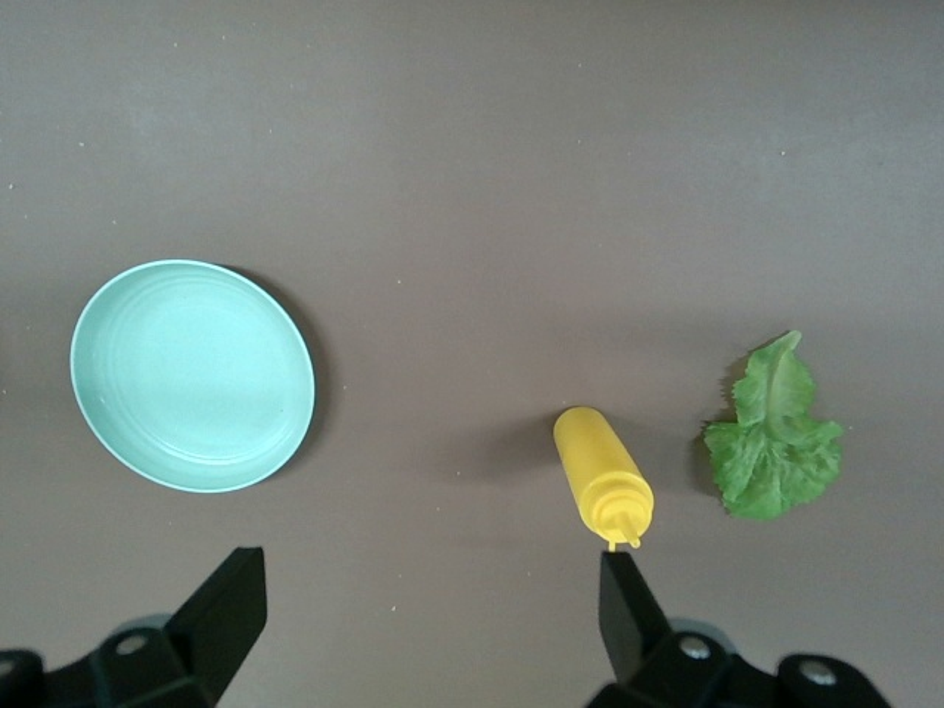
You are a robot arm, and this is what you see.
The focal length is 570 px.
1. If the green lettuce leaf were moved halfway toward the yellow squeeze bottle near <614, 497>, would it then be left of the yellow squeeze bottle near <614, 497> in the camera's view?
No
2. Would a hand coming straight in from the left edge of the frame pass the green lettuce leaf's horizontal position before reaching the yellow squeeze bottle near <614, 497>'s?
No
